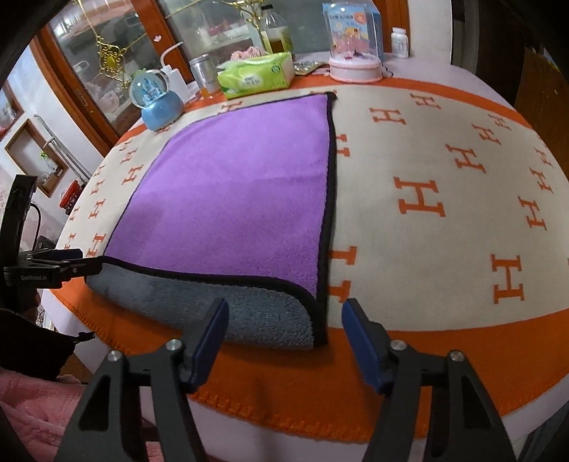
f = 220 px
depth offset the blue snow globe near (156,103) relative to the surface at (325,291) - 19 centimeters
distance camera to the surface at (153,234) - 22 centimeters
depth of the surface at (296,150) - 23 centimeters
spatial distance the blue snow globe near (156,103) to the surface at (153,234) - 34 centimeters
